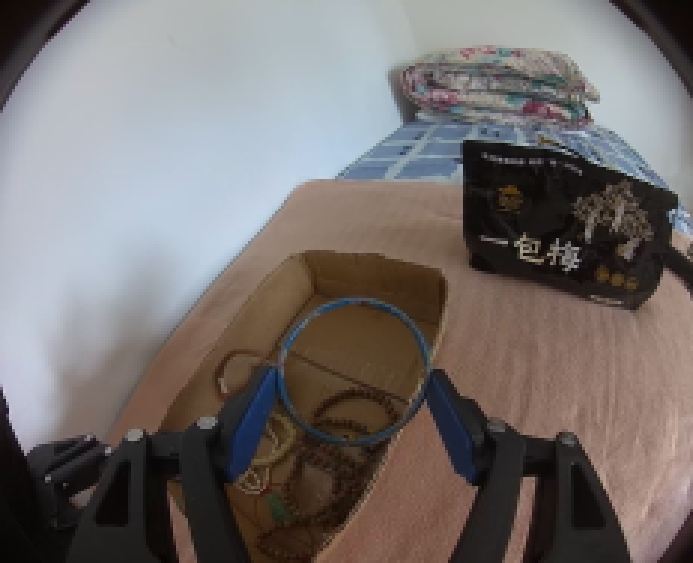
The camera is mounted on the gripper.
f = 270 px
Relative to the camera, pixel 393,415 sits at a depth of 19.4 centimeters.
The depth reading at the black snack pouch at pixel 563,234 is 18.4 centimeters.
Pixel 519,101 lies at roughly 58.0 centimeters from the camera.
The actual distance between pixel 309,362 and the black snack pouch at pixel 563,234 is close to 27.7 centimeters.
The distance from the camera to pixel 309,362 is 25.1 centimeters.
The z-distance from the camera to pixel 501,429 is 7.0 centimeters.
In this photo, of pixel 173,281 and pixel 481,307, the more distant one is pixel 173,281.
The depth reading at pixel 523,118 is 62.0 centimeters.
